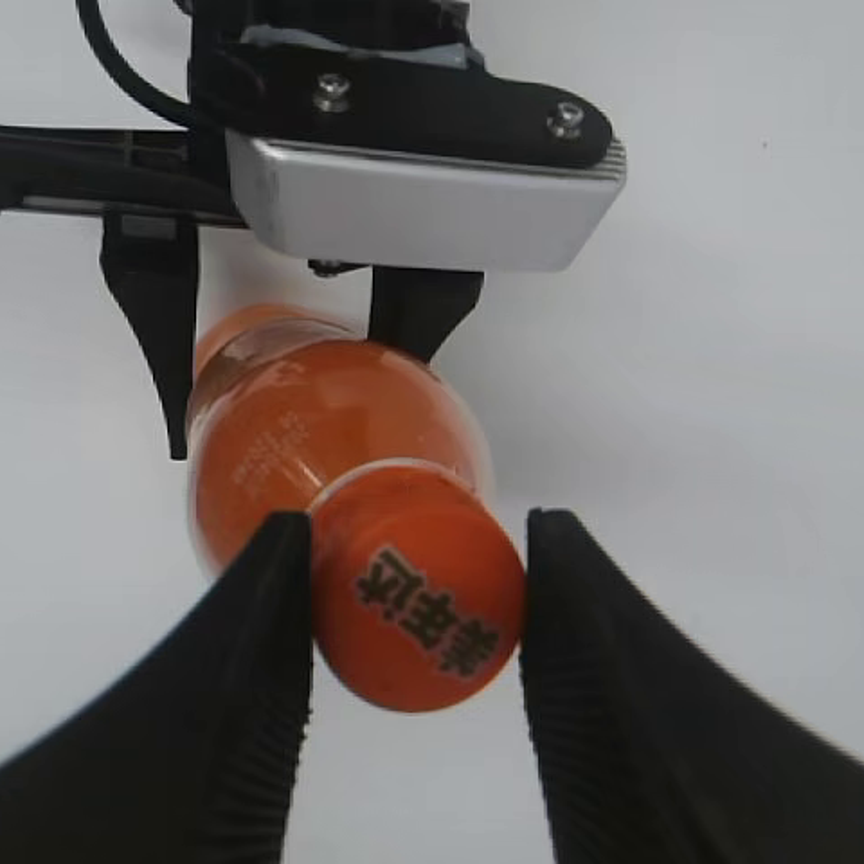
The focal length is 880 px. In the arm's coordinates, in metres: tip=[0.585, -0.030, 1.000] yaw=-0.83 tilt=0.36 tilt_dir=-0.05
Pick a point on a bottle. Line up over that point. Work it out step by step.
Bottle: at (319, 434)
Where the gripper would land: (422, 584)
Offset right in the image: about -0.009 m
Offset up in the image: about 0.015 m
Image right, in the arm's axes = (cos(yaw), sin(yaw)) = (cos(-0.83), sin(-0.83)) = (0.675, -0.738)
Image up, in the arm's axes = (-sin(yaw), cos(yaw)) = (0.738, 0.675)
Move = offset right * image right + offset up * image up = -0.009 * (0.675, -0.738) + 0.015 * (0.738, 0.675) = (0.005, 0.017) m
Target = tip + move = (0.585, -0.030) + (0.005, 0.017) = (0.590, -0.013) m
Length of the move = sqrt(0.005^2 + 0.017^2) = 0.018 m
Lined up to begin with (within 0.02 m)? 0.018 < 0.02, so yes
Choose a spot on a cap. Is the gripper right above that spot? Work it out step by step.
Cap: at (418, 609)
Where the gripper would land: (422, 584)
Offset right in the image: about -0.004 m
Offset up in the image: about 0.001 m
Image right, in the arm's axes = (cos(yaw), sin(yaw)) = (cos(-0.83), sin(-0.83)) = (0.675, -0.738)
Image up, in the arm's axes = (-sin(yaw), cos(yaw)) = (0.738, 0.675)
Move = offset right * image right + offset up * image up = -0.004 * (0.675, -0.738) + 0.001 * (0.738, 0.675) = (-0.002, 0.004) m
Target = tip + move = (0.585, -0.030) + (-0.002, 0.004) = (0.583, -0.026) m
Length of the move = sqrt((-0.002)^2 + 0.004^2) = 0.004 m
Lined up (within 0.02 m)? 0.004 < 0.02, so yes
